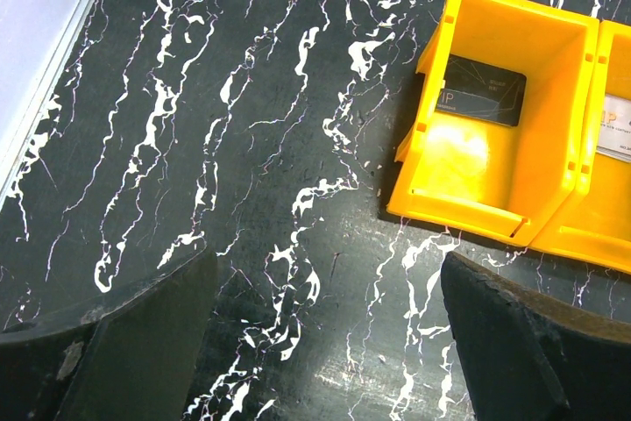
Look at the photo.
From the camera's view, which way would the white credit card at [627, 114] have to be slid to move it away from the gripper, right or left?
A: right B: left
-> A: right
Tap the white credit card at [627, 114] on its right side, camera view. Does the white credit card at [627, 114] end up closer or farther, relative to the black credit card at [482, 94]?
A: closer B: farther
-> A: closer
Sweeping your eyes across from the left edge, would the black credit card at [482, 94] be seen before or after the midpoint?
A: before B: after
-> B: after
